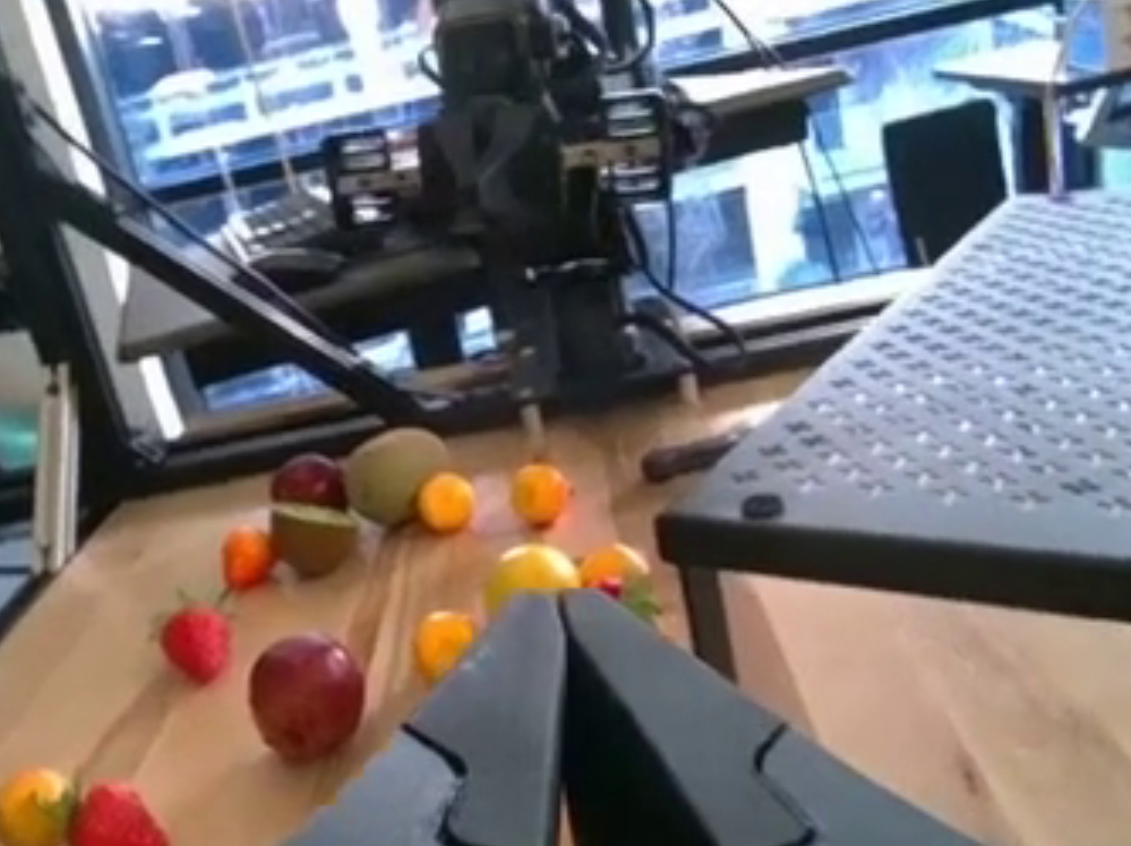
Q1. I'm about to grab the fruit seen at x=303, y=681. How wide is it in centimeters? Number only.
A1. 4.8

